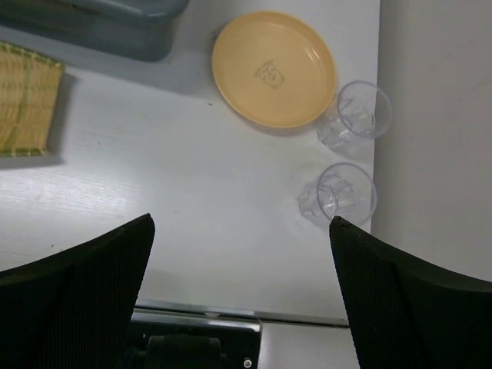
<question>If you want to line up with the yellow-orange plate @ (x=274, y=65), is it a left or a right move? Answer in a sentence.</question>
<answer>To reach the yellow-orange plate @ (x=274, y=65), the hand has to go right.</answer>
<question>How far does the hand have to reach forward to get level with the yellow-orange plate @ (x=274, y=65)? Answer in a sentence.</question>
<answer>Measured along the approach axis, the fingertips are short of the yellow-orange plate @ (x=274, y=65) by 0.378 meters.</answer>
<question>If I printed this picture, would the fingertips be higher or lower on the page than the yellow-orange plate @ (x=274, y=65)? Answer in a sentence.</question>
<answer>In the picture, the fingertips appear lower than the yellow-orange plate @ (x=274, y=65).</answer>
